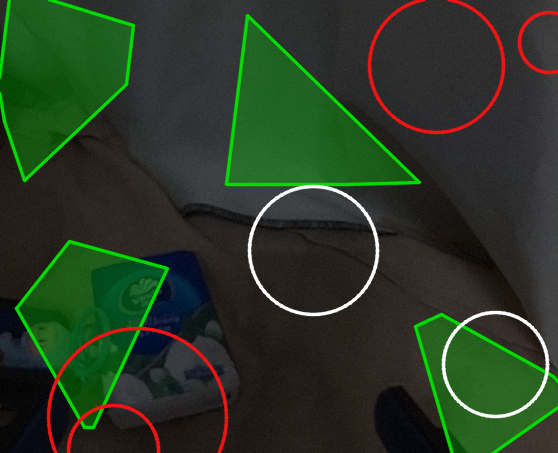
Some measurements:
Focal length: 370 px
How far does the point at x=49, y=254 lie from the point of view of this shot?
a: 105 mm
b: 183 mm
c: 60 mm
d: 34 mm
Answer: b
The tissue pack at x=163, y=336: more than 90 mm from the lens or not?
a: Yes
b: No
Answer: a
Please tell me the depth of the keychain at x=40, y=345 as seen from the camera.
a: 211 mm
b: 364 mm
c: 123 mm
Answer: c
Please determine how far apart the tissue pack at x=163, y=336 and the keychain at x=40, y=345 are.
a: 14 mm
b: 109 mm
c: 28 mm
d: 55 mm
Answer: d
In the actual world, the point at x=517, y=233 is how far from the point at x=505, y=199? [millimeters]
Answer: 15 mm.
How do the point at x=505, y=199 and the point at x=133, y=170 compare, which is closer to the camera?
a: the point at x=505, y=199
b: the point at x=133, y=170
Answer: a
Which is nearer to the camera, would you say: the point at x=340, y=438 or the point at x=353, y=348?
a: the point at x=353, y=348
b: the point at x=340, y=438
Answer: b
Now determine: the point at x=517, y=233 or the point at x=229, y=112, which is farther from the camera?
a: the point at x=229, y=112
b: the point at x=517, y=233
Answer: a
